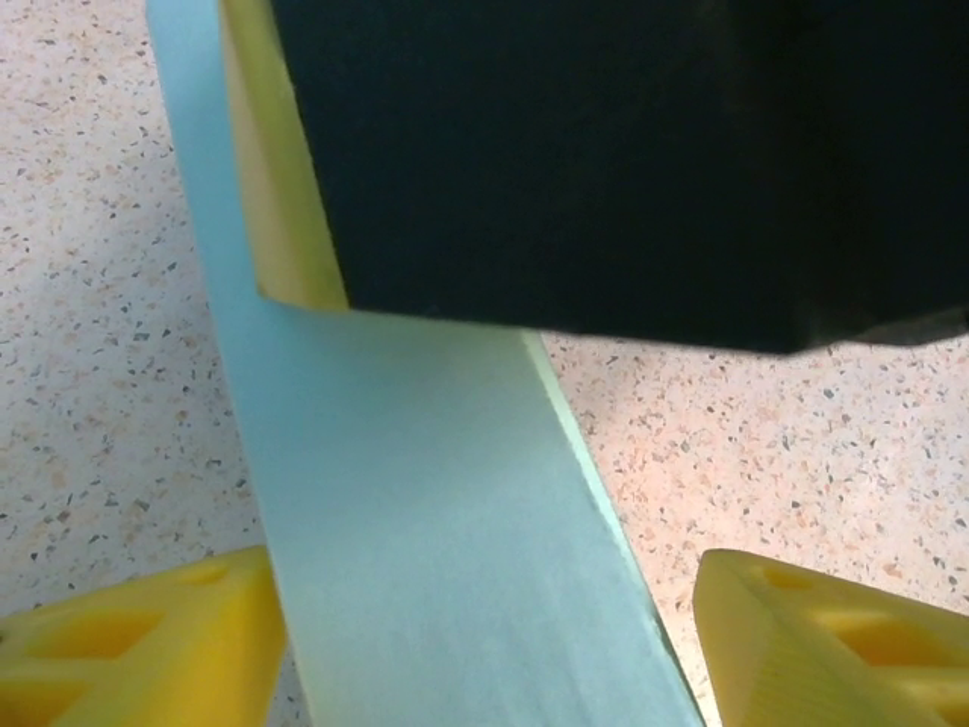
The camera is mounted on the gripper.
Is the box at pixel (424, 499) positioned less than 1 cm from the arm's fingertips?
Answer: no
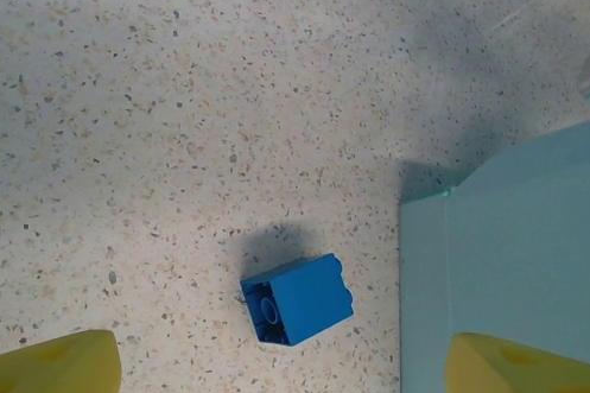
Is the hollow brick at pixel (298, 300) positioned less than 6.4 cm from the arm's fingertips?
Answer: no
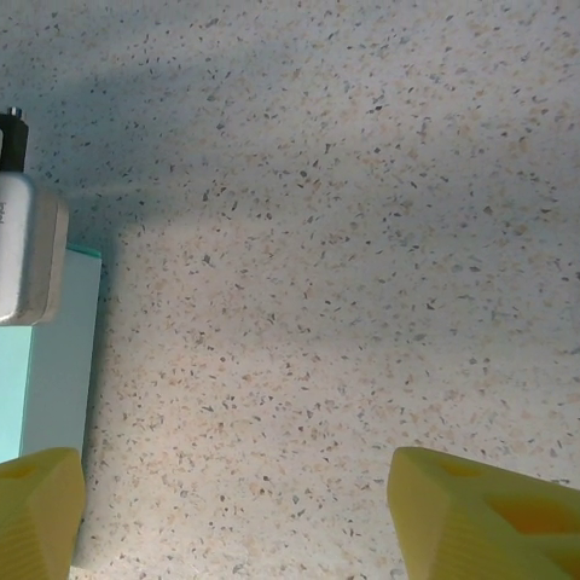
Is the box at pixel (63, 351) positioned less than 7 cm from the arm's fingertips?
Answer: no
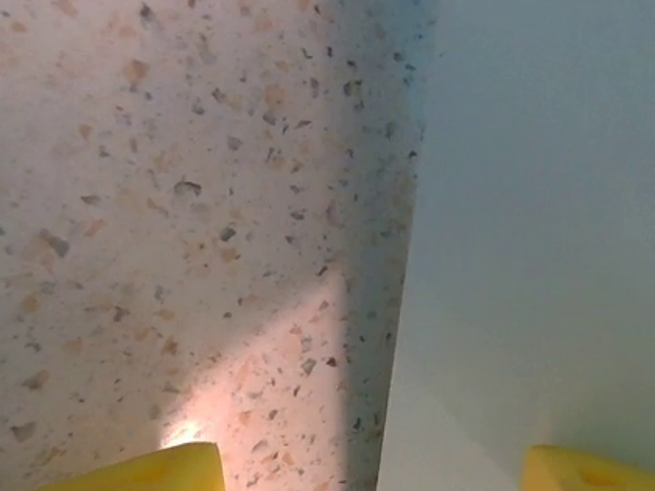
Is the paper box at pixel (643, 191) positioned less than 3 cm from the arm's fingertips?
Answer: no
